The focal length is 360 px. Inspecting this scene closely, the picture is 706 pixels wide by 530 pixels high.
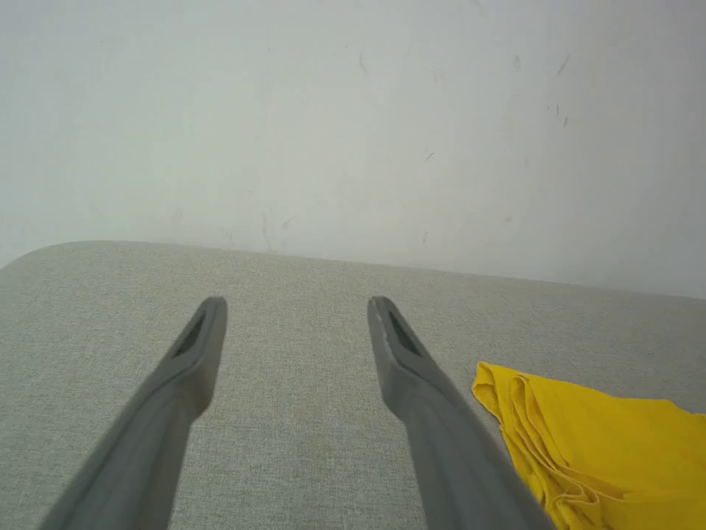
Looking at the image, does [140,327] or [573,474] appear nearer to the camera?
[573,474]

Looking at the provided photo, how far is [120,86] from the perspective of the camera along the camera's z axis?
0.47 metres

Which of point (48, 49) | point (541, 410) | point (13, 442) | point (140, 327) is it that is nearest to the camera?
point (13, 442)

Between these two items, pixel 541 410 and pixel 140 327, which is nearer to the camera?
pixel 541 410

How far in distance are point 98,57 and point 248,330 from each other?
1.466 feet

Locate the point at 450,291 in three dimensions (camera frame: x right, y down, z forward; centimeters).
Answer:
(10.9, 3.1, 43.2)

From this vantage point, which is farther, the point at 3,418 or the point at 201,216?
the point at 201,216

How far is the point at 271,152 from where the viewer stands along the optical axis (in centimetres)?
53.1

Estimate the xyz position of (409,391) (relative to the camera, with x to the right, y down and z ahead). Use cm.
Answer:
(1.1, 2.6, 7.7)

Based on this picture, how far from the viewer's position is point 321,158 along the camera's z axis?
54.2 cm

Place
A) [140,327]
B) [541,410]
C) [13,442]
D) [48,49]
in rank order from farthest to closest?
[48,49]
[140,327]
[541,410]
[13,442]

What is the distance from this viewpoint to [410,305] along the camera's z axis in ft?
1.25

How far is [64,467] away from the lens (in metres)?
0.18

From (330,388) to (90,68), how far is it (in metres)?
0.53

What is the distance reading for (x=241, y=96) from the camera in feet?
1.60

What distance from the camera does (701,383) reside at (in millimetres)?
344

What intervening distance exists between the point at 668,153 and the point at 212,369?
73.4 centimetres

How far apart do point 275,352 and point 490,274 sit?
0.49m

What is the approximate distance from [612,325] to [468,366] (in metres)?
0.22

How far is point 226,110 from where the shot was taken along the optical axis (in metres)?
0.49

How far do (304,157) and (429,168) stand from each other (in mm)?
190

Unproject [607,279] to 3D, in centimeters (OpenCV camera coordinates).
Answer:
(45.0, 2.6, 69.1)

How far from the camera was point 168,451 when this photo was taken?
2.54 inches
